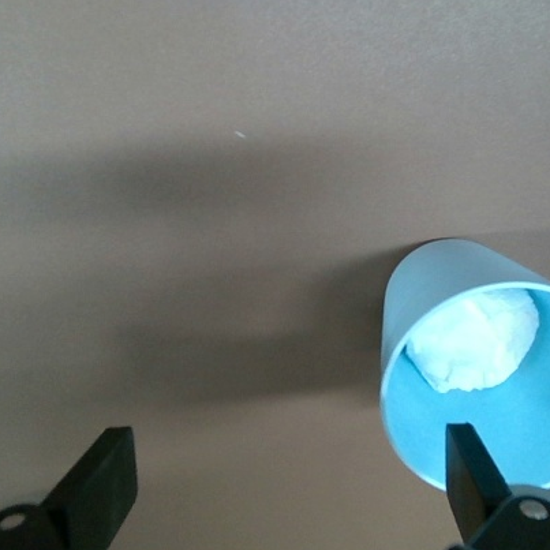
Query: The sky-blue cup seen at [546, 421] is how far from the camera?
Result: I'd estimate 18.0 centimeters.
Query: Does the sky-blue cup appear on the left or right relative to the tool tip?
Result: Confirmed: right.
